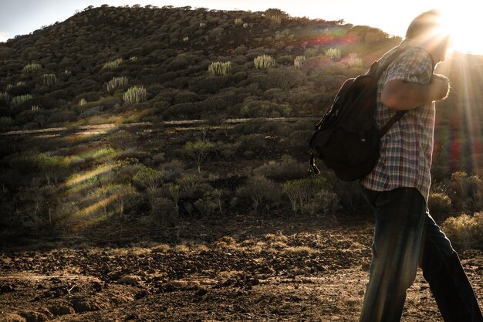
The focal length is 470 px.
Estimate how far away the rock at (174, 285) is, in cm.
544.5
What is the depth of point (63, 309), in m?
4.617
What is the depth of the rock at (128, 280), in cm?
577.0
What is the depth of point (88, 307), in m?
4.691
